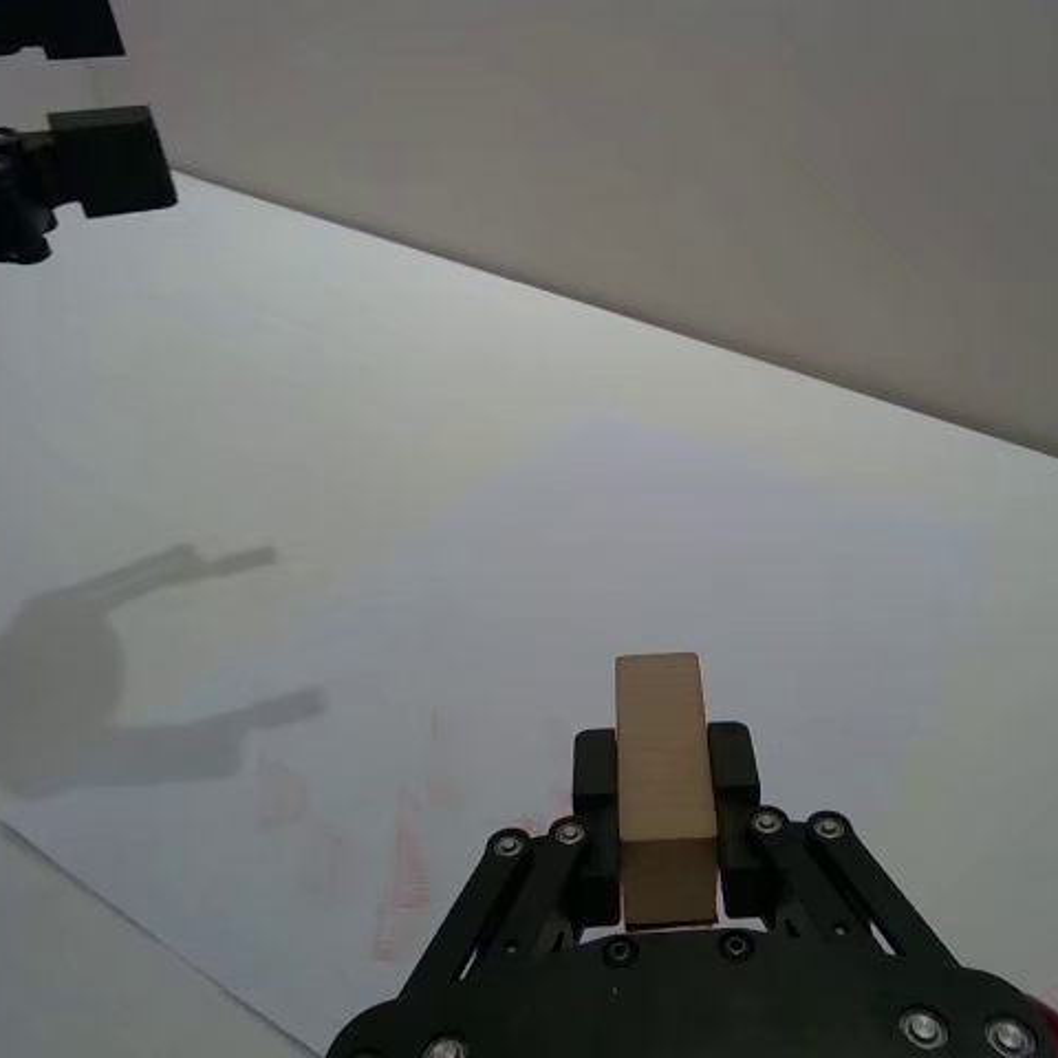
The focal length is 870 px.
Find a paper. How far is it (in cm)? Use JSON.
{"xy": [300, 876], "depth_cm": 22.6}
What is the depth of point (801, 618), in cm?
33.0
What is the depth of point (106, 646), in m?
0.28
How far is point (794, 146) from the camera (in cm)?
44.1
